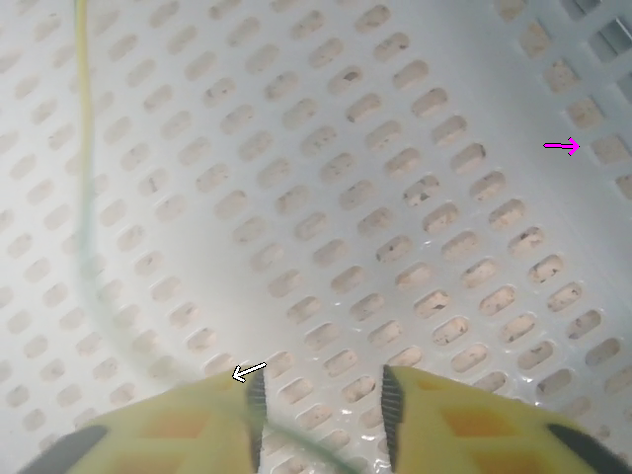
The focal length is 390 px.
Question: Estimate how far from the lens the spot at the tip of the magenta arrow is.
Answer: 10.2 cm.

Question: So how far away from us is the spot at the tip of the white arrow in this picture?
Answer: 8.4 cm.

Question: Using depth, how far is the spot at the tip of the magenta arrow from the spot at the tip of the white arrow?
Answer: 10.4 cm.

